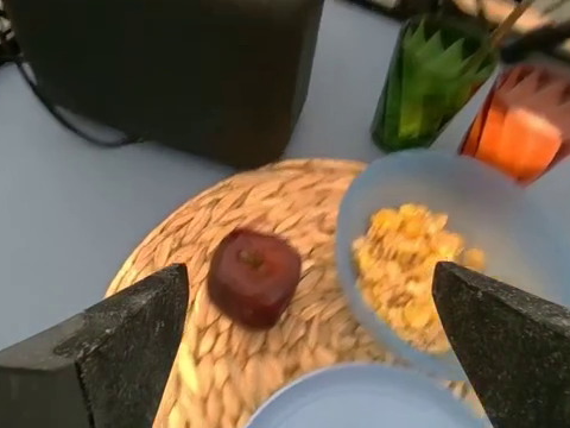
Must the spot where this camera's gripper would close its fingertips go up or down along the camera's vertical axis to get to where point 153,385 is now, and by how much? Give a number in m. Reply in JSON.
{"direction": "down", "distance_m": 0.019}

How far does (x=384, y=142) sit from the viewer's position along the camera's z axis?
15.55 inches

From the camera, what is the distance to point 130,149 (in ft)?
1.180

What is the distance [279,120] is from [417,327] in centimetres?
19.4

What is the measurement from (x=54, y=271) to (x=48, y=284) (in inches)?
0.43

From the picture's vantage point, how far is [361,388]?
246 mm

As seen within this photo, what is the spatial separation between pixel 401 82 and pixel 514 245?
0.164m

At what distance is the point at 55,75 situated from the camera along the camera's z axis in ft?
1.055

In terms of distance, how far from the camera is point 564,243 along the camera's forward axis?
10.78 inches

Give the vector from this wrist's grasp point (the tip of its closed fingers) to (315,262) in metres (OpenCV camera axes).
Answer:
(0.016, 0.019, 0.204)

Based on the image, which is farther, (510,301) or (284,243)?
(284,243)

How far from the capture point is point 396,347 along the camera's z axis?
222 millimetres

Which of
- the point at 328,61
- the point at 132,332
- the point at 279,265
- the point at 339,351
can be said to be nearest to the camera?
the point at 132,332

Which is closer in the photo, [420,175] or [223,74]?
[223,74]

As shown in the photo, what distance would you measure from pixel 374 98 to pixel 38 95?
1.128ft

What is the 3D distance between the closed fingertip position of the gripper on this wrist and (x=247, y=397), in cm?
17.8

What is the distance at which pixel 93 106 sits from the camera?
1.118ft

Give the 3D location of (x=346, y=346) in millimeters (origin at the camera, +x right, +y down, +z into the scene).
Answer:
(44, 96, 279)

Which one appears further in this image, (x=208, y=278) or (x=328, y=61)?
(x=328, y=61)

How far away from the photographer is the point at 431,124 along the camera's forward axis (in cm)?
36.0

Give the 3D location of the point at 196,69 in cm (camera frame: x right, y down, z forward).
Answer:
(-6.5, -10.6, 28.1)

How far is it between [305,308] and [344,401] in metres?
0.071

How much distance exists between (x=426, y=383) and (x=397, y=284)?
0.073 m

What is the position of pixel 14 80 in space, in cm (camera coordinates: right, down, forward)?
(-27.6, -13.6, 38.6)

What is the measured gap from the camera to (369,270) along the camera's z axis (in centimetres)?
29.6

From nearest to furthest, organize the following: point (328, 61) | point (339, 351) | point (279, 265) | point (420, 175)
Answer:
1. point (279, 265)
2. point (339, 351)
3. point (420, 175)
4. point (328, 61)

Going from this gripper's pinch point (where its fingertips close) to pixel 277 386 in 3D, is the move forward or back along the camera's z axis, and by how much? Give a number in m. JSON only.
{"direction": "forward", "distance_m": 0.148}
